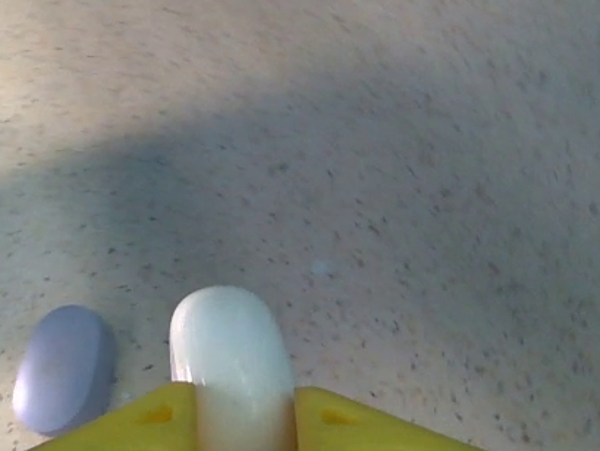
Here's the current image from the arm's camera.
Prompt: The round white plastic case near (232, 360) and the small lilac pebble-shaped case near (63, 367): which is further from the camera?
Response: the small lilac pebble-shaped case

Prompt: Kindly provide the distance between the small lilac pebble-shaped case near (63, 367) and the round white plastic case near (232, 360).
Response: 7.4 in

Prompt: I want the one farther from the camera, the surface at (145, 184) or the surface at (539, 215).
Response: the surface at (145, 184)

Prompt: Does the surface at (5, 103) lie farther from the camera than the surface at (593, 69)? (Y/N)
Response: Y

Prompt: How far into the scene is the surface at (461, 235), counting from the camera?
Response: 10.8 in

